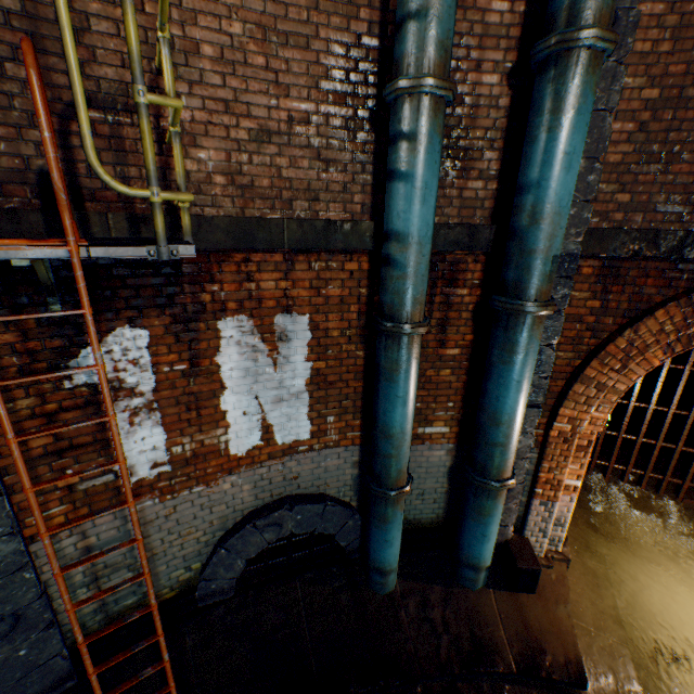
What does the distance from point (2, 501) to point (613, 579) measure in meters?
7.74

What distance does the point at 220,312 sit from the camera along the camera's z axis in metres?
3.39

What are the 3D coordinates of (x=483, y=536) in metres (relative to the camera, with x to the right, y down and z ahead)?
(1.73, 2.41, 4.42)

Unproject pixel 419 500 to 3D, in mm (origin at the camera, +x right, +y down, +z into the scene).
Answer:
(1031, 2194, 4961)

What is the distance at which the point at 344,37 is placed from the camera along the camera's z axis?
3.01 meters

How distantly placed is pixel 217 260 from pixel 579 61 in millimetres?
3431

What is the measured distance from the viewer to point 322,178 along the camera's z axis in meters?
3.32

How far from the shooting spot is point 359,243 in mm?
3523

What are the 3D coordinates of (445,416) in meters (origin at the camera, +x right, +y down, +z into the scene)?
(1.28, 0.91, 4.54)

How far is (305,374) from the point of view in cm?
394

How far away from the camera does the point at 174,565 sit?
400 cm

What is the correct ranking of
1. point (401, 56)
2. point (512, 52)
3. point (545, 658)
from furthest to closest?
point (545, 658) → point (512, 52) → point (401, 56)

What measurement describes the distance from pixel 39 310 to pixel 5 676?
326 cm

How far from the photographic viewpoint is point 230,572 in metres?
4.22

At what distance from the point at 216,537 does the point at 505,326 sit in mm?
4107

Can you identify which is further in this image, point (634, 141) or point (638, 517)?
point (638, 517)

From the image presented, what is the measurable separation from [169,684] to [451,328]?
166 inches

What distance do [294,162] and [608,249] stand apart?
11.1 feet

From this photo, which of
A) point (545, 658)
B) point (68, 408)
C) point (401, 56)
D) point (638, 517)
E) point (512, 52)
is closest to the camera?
point (401, 56)

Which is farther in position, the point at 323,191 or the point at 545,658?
the point at 545,658

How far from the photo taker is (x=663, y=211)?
358cm

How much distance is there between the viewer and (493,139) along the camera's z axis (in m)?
3.49

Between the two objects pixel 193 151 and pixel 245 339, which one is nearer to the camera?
pixel 193 151
